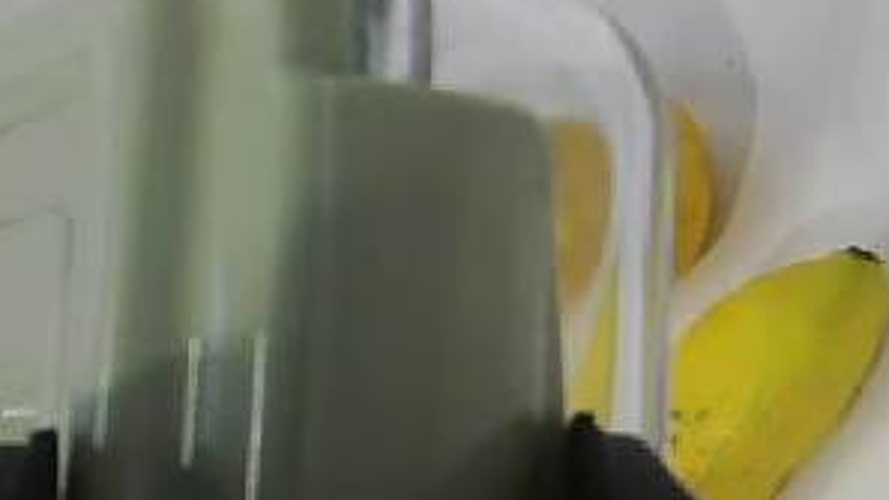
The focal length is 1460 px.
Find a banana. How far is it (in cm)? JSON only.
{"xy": [773, 363], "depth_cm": 30.6}
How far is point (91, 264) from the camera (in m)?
0.121
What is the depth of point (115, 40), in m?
0.122
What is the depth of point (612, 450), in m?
0.109
